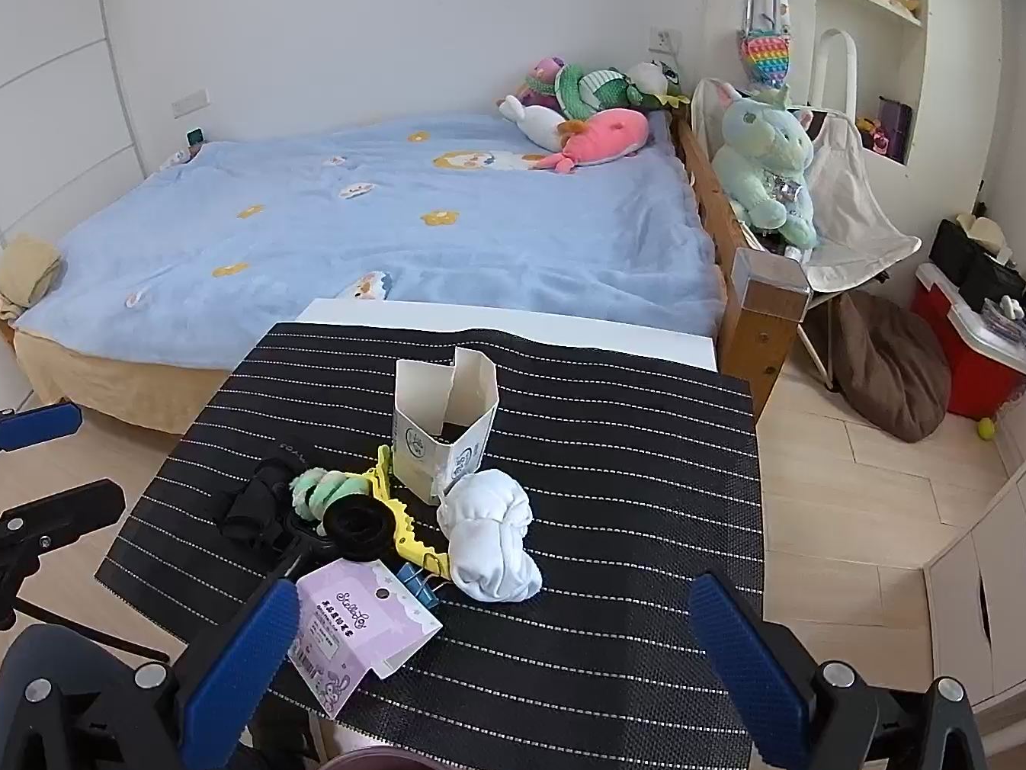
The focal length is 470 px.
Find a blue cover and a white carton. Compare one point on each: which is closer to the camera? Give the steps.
Blue cover: pixel (607, 242), depth ≈ 63.0 cm
White carton: pixel (460, 393), depth ≈ 26.0 cm
Comparison: 26.0 < 63.0
Answer: white carton
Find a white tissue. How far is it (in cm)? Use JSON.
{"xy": [485, 517], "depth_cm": 23.4}
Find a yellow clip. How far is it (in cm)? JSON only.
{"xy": [408, 548], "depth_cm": 23.5}
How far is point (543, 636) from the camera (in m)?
0.220
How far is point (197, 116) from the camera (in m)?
1.347
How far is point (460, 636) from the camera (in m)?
0.223
